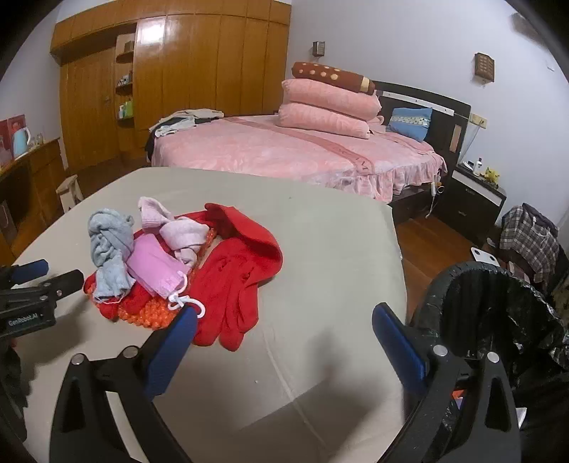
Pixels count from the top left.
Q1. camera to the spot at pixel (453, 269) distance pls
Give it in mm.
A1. ~202 millimetres.

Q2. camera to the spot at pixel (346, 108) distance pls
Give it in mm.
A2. ~1118 millimetres.

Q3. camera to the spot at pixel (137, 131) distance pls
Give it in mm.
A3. ~2132 millimetres.

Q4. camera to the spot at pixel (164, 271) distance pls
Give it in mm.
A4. ~145 millimetres.

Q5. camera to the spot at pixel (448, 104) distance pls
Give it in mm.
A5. ~1221 millimetres.

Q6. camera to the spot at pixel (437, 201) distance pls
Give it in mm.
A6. ~1401 millimetres.

